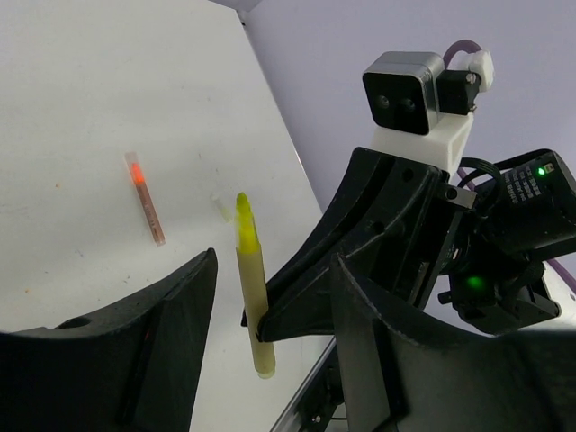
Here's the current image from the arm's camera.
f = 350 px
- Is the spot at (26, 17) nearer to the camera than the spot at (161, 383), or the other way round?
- Should be the spot at (161, 383).
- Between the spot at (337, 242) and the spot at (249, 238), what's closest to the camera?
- The spot at (249, 238), by the look of it.
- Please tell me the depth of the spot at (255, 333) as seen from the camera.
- 16.8 cm from the camera.
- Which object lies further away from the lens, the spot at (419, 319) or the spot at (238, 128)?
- Farther: the spot at (238, 128)
